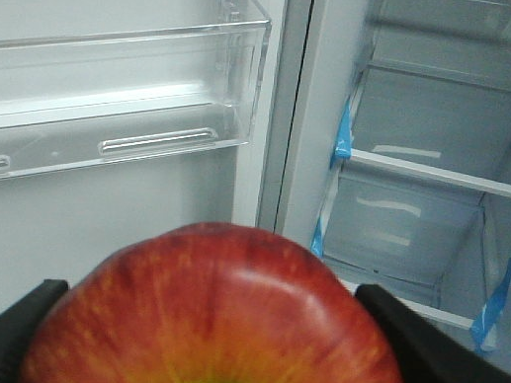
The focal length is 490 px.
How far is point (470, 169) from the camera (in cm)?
95.1
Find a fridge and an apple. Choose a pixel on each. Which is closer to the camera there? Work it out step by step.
Fridge: pixel (89, 114), depth ≈ 35.1 cm
Apple: pixel (212, 335), depth ≈ 8.5 cm
Comparison: 8.5 < 35.1
Closer: apple
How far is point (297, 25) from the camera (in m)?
0.40
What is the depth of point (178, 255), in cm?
9.3
